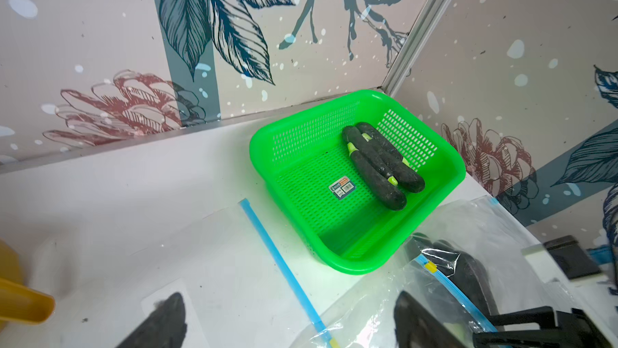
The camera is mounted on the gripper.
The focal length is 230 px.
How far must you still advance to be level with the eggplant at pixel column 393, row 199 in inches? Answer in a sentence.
That'd be 12 in.

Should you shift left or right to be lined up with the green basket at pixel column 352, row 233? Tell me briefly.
Looks like right.

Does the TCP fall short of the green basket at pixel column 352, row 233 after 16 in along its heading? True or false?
false

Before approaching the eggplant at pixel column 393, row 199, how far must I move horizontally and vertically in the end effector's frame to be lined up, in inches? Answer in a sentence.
It's 8 in right and 6 in down.

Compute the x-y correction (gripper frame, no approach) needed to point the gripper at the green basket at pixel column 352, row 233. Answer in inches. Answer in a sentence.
Go 5 in right and 8 in down.

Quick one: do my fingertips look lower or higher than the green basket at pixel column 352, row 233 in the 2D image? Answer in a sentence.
The fingertips are lower in the 2D image.

